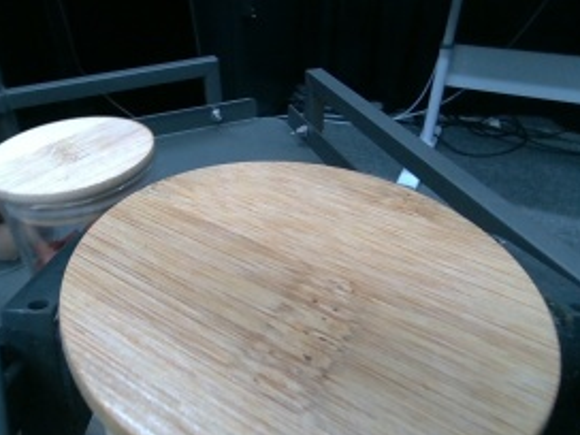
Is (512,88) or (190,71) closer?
(190,71)

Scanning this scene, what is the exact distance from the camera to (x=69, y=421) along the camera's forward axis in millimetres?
73

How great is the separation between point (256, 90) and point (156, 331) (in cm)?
172.7

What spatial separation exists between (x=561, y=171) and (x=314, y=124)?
5.525 feet

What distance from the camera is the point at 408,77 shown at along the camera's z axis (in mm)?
1940

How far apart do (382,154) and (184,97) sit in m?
0.80

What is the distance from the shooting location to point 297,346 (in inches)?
2.33

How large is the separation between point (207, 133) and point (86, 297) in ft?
1.09

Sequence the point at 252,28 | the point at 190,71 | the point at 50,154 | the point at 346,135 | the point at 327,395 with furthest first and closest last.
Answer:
the point at 346,135, the point at 252,28, the point at 190,71, the point at 50,154, the point at 327,395

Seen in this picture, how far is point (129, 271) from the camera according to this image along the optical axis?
0.07 metres

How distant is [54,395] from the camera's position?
72 mm

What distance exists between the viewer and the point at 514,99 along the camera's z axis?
1.98m

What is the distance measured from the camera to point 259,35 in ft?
5.23

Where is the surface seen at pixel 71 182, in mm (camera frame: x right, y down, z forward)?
(-77, -12, 156)

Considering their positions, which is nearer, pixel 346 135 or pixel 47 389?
pixel 47 389

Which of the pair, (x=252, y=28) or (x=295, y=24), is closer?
(x=252, y=28)

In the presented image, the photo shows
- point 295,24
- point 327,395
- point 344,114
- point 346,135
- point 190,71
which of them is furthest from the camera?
point 346,135

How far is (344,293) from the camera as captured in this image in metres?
0.07

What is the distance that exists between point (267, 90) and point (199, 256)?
1793 mm

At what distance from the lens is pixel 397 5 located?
1.78 meters

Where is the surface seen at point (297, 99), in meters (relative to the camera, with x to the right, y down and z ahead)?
(0.027, -0.521, 2.060)

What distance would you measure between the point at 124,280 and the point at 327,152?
27.9 cm

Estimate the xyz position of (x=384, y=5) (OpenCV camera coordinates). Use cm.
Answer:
(35.1, -79.9, 178.8)
